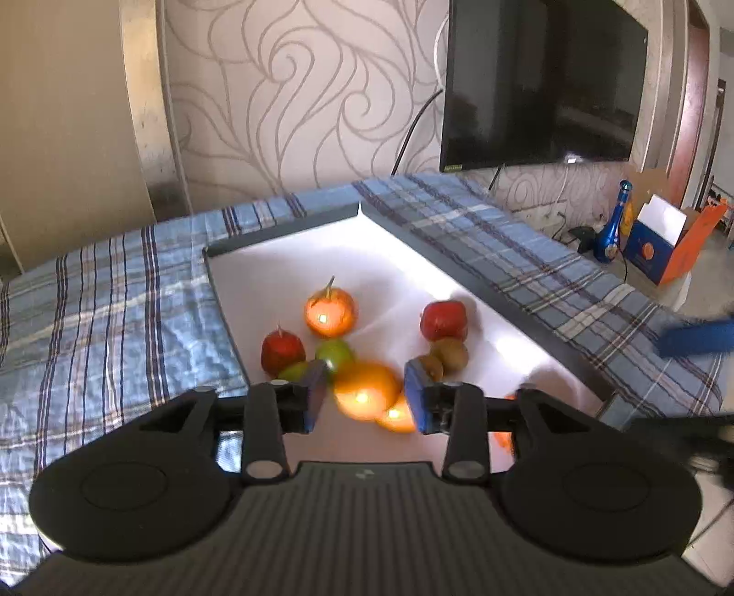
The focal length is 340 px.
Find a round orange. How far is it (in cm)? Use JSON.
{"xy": [330, 313], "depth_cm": 23.7}
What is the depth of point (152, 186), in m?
0.412
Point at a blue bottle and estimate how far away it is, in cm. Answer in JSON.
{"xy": [608, 240], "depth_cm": 98.3}
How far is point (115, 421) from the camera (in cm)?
18.6
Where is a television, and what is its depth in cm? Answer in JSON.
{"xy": [546, 79], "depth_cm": 57.4}
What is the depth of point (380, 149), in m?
0.615
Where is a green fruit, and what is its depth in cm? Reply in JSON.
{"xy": [335, 352], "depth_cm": 21.1}
